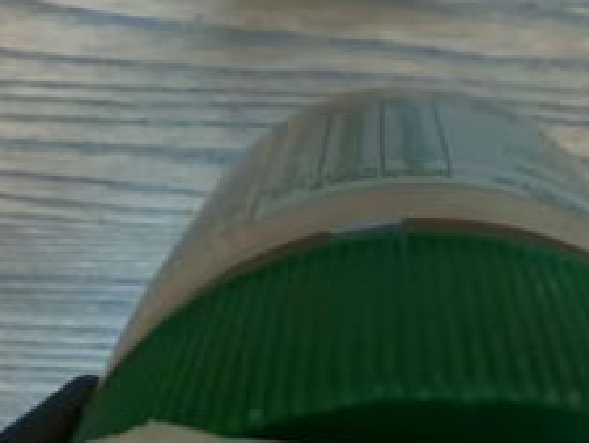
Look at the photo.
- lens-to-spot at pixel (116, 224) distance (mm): 219
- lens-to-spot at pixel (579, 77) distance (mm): 198
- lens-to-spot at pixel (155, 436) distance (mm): 67
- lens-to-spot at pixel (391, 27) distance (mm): 196
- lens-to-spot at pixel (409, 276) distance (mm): 75
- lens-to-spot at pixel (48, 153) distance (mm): 212
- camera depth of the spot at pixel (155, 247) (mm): 221
